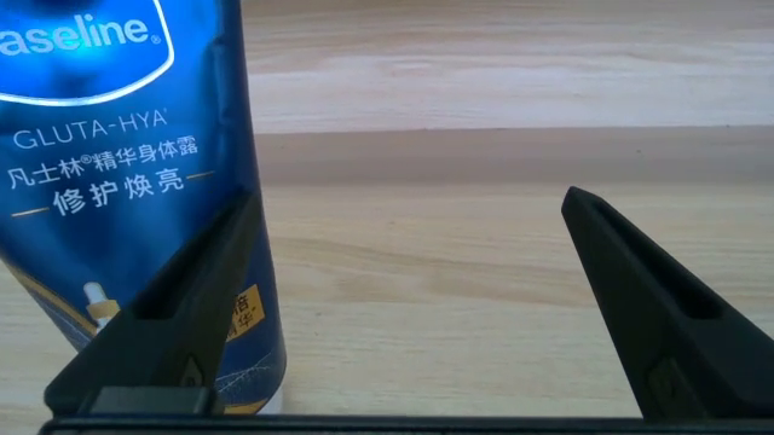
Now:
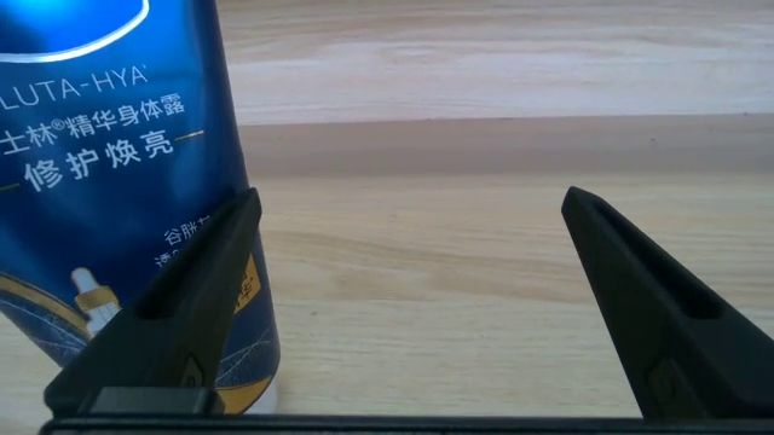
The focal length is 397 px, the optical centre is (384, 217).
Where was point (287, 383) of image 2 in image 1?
[292, 378]
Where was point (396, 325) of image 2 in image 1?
[394, 325]
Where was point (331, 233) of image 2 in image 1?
[333, 239]
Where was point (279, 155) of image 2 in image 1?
[283, 163]
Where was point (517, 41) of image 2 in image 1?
[510, 56]
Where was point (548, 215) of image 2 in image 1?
[539, 223]
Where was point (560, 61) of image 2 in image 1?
[552, 75]
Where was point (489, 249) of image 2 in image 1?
[482, 254]
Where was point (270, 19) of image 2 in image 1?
[274, 34]
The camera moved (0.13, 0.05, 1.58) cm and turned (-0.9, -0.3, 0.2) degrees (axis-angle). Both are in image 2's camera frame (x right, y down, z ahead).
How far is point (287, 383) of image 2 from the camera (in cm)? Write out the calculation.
In image 1: (292, 378)
Lens distortion: small
Corrected for the turn = (292, 378) rotated by (0.9, 0.3, -0.2) degrees = (295, 371)
Parallax in y = 371 - 383 = -12 px
Pixels from centre = 371 - 217 = 154 px
Depth = (focal length * move down - pixels from centre * move ahead) / parallax = (397 * 0.05 - 154 * 1.58) / (-12) = (19.85 - 243.32) / (-12) = -223.47 / (-12) = 18.6 cm
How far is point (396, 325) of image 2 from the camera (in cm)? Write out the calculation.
In image 1: (394, 325)
Lens distortion: small
Corrected for the turn = (394, 325) rotated by (0.9, 0.3, -0.2) degrees = (396, 318)
Parallax in y = 318 - 325 = -7 px, too small to triangulate
Depth: about 21.3 cm
